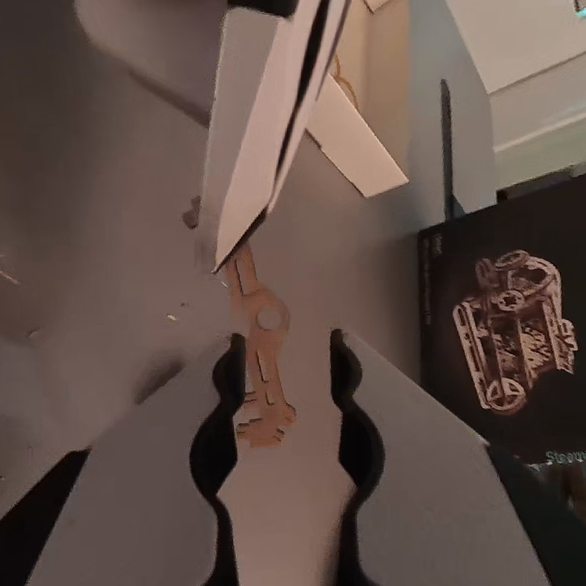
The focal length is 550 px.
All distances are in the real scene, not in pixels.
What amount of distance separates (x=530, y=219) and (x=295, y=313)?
0.22 metres

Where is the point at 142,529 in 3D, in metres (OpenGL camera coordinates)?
(-0.022, -0.034, -0.075)

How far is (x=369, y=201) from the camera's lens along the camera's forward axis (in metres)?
0.41

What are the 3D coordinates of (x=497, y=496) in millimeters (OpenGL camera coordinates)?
(32, -32, -80)

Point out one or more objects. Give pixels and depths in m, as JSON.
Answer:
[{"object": "black box", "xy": [563, 333], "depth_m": 0.364}]

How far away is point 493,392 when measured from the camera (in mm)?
376

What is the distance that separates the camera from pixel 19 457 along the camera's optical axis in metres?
0.16

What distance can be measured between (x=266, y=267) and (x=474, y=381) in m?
0.19

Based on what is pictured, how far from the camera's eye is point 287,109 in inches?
5.91

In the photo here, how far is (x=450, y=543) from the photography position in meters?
0.07

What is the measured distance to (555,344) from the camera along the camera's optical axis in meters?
0.36

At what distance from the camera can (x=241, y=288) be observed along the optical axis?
0.16 metres

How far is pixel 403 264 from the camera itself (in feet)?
1.43
